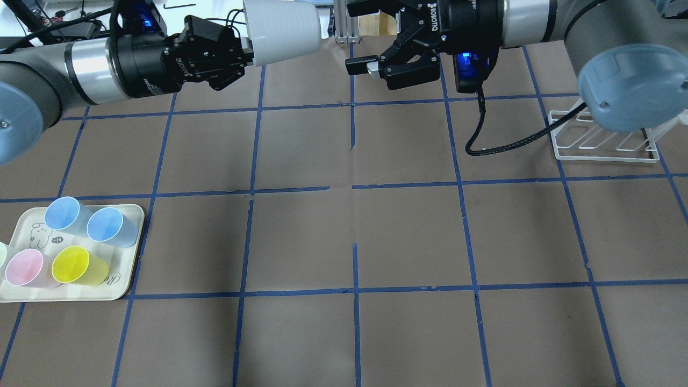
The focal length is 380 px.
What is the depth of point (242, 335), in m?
0.761
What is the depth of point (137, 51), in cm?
43.4
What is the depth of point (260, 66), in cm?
105.0
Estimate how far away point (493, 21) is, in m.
0.392
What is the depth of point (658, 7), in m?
0.364
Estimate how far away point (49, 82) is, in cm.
40.6
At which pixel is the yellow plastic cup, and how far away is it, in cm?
(72, 264), 80.4 cm
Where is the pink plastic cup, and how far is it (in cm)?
(27, 267), 79.6 cm
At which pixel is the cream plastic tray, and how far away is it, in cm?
(120, 260), 83.5 cm
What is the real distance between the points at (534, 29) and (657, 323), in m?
0.682
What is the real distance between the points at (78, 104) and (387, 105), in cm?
68.8
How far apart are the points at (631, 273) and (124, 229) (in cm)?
106.3
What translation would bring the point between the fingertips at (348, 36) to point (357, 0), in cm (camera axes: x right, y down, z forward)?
1.1, -4.6, 0.5
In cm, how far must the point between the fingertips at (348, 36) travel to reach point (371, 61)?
5.8
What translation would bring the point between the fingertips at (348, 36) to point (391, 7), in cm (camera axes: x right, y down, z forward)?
5.2, -3.5, -0.1
